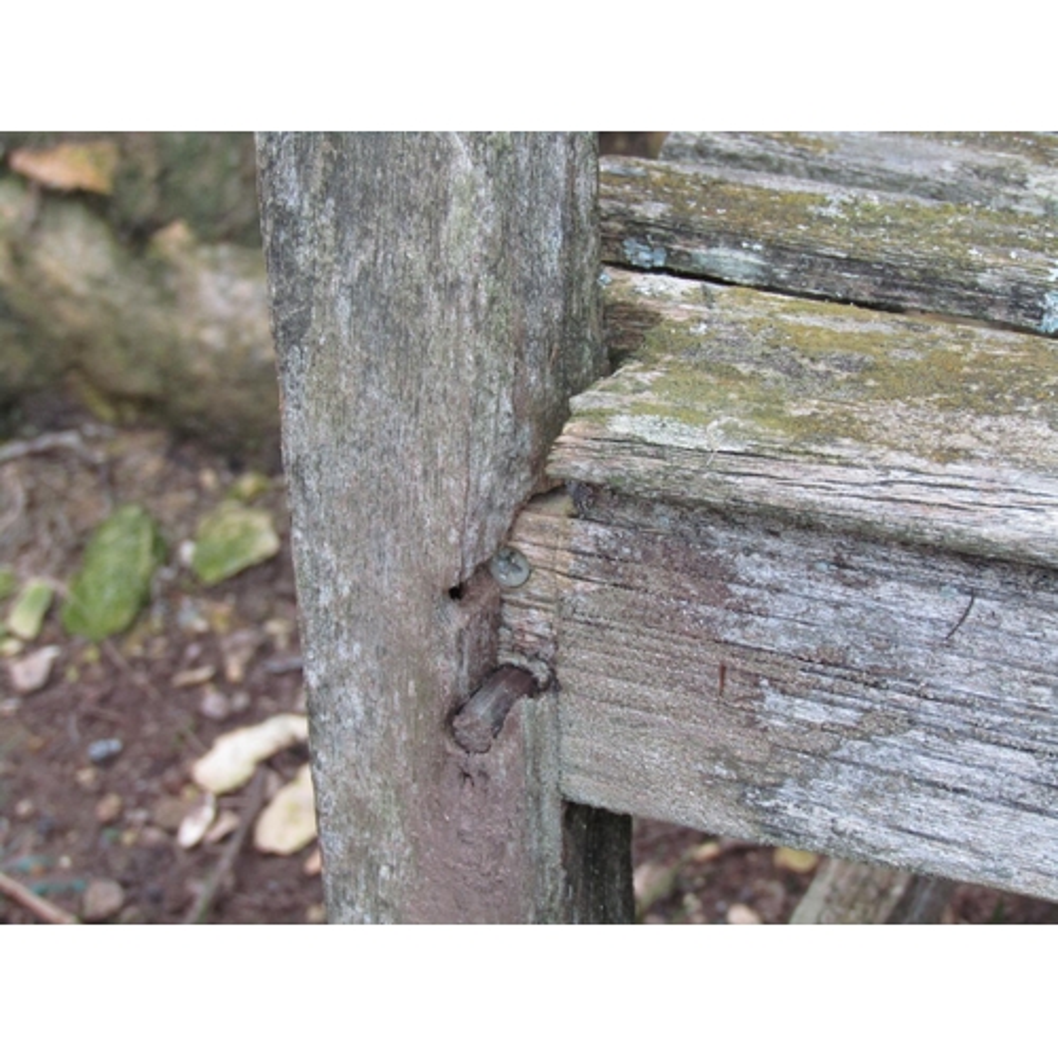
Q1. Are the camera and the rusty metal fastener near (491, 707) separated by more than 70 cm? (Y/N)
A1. N

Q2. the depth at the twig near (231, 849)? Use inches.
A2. 28.0 in

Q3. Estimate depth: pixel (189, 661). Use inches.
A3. 30.7 in

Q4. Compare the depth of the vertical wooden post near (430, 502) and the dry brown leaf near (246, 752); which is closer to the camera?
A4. the vertical wooden post

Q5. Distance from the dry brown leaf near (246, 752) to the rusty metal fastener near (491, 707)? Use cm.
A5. 31.8 cm

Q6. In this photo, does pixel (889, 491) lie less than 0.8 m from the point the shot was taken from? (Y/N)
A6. Y

